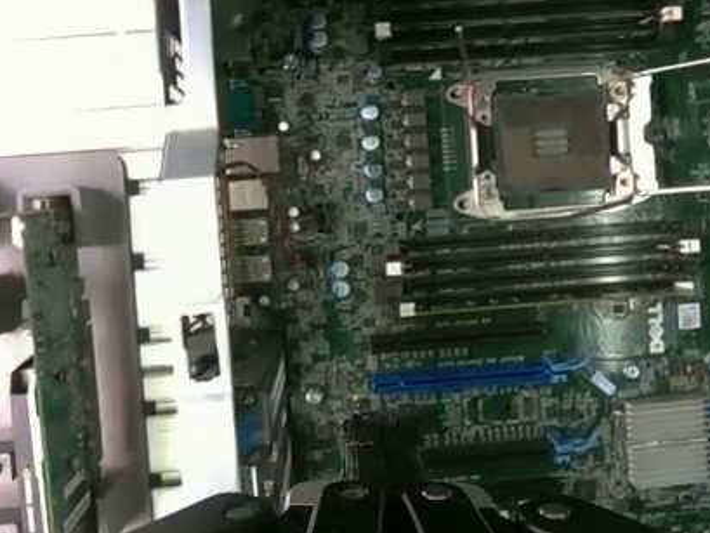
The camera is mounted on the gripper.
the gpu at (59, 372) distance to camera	0.30 m.
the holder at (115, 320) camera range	0.36 m.
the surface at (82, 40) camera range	0.36 m.
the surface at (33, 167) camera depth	0.36 m.
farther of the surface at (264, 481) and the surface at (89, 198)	The surface at (89, 198).
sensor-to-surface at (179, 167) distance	0.20 m.
